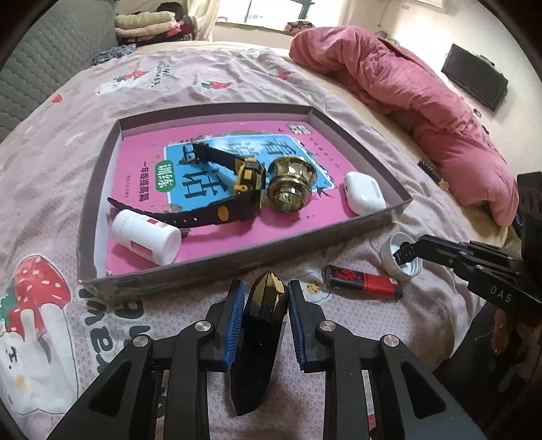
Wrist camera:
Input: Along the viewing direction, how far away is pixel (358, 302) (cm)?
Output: 15.8 cm
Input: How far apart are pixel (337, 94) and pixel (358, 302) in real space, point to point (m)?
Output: 0.682 m
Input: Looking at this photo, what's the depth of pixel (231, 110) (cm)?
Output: 25.7 cm
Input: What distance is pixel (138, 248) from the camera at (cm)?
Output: 11.5 cm
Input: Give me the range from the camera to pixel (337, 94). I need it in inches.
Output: 22.3 in
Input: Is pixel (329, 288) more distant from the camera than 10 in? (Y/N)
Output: N
